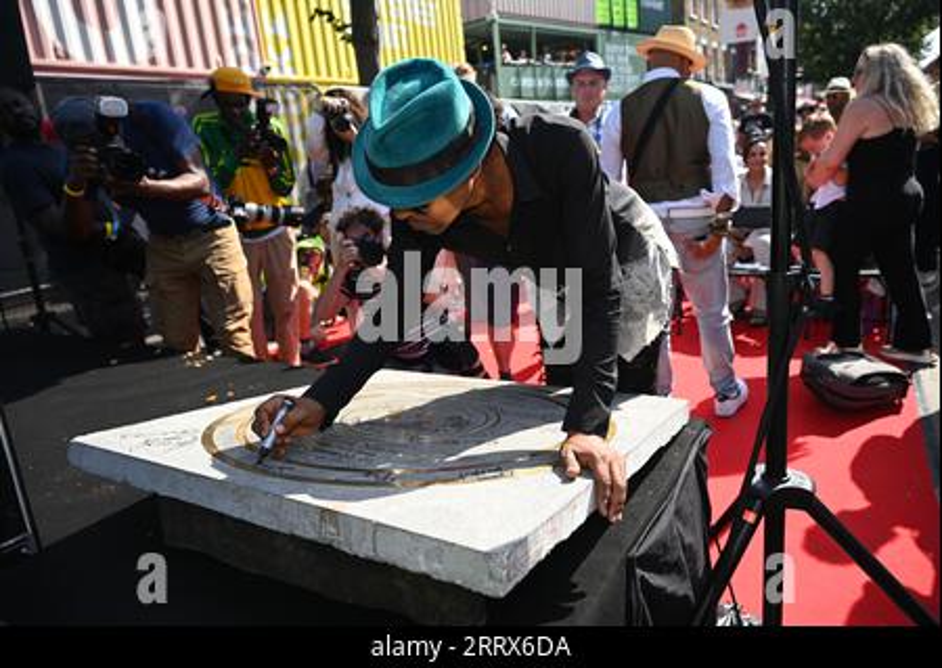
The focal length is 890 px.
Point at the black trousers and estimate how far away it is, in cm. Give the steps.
Position in the image: (890, 262)
Edge pixels: (878, 202), (896, 346)
Apparent span = √((896 − 878)² + (346 − 202)²) = 145 px
True span ≈ 72.2 cm
Distance from the camera = focal length × true span ÷ apparent span = 890 × 72.2 ÷ 145 = 443.2 cm
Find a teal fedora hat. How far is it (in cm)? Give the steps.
Position in the image: (421, 135)
Edge pixels: (379, 202), (457, 78)
Apparent span = √((457 − 379)² + (202 − 78)²) = 146 px
True span ≈ 32.2 cm
Distance from the camera = focal length × true span ÷ apparent span = 890 × 32.2 ÷ 146 = 196.3 cm
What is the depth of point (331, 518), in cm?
183.8
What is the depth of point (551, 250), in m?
2.351
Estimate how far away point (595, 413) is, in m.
2.000
